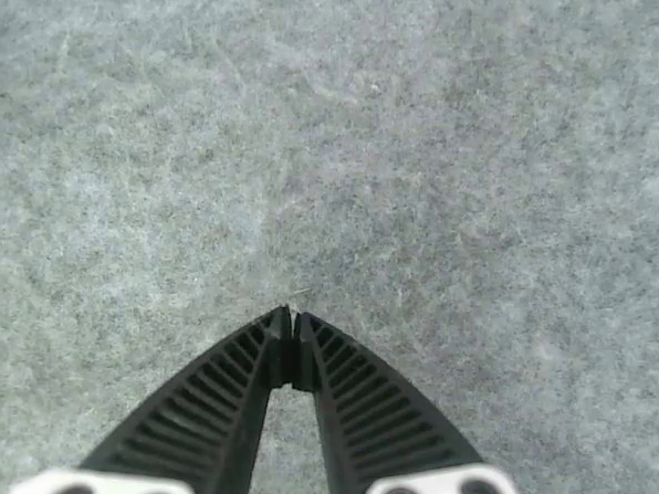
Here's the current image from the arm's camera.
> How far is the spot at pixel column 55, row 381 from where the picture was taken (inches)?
Looks like 6.3 in.
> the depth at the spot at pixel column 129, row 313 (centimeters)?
About 16.4 cm from the camera.
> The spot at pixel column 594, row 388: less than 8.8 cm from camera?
No.
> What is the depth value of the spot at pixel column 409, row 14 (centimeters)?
About 17.8 cm from the camera.
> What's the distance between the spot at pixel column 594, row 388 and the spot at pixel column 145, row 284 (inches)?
Somewhere around 5.7 in.
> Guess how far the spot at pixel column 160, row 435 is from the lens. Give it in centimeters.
The camera is 8.5 cm from the spot at pixel column 160, row 435.
